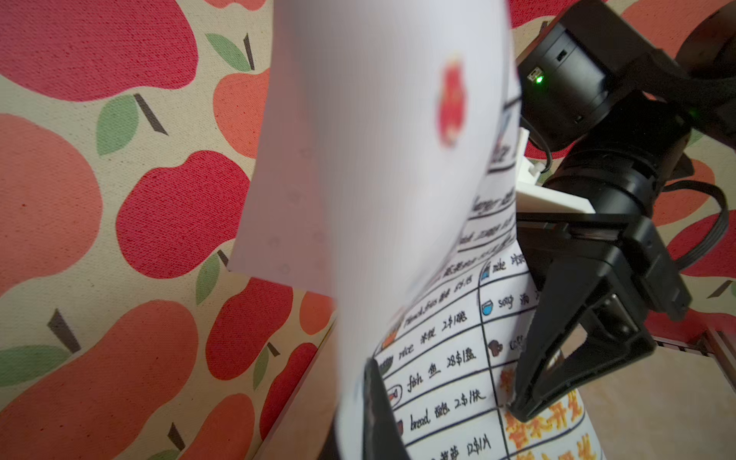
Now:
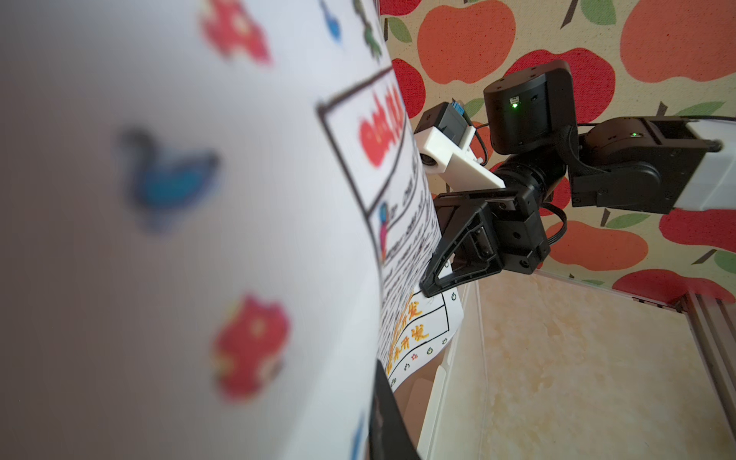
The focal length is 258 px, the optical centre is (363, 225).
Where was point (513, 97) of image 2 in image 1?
moved
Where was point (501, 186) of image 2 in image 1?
moved
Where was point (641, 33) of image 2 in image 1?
hidden
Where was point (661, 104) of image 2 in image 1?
hidden
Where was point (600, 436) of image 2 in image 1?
out of view
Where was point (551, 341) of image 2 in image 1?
hidden
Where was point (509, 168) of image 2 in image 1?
moved
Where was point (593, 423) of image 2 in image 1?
out of view
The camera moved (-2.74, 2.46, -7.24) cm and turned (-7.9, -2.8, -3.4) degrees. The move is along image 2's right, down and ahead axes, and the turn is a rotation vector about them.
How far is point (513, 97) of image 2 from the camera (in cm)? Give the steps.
In image 1: it moved, so can't triangulate
Estimated depth ≈ 21.5 cm
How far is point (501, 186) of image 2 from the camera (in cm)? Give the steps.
In image 1: it moved, so can't triangulate
Estimated depth ≈ 19.9 cm
